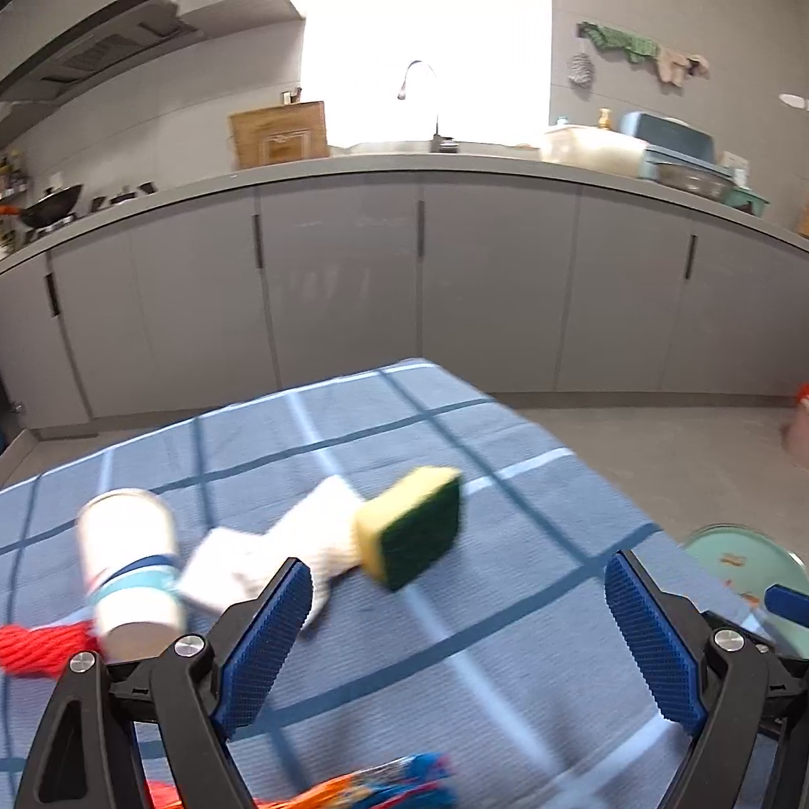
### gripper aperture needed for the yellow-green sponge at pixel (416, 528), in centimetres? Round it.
~7 cm.

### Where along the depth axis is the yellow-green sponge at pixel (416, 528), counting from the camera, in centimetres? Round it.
~22 cm.

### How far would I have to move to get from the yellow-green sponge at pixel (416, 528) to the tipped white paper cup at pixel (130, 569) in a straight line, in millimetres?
~162 mm.

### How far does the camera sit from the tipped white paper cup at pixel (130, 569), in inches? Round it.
~7 in.

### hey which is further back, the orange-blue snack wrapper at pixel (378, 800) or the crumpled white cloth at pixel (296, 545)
The crumpled white cloth.

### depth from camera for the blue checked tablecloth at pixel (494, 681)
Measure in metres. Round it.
~0.19 m.

